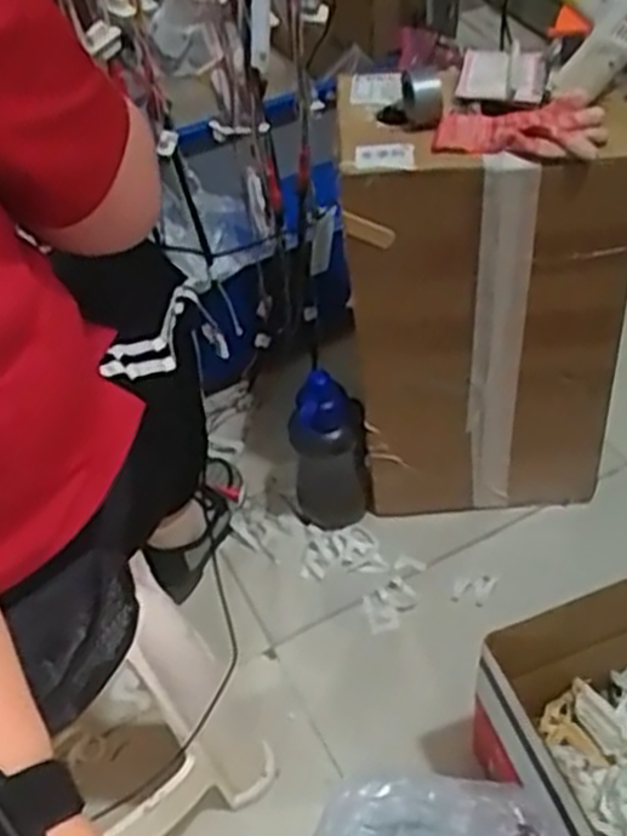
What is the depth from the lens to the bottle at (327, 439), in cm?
128.3
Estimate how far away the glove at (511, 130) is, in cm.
98.3
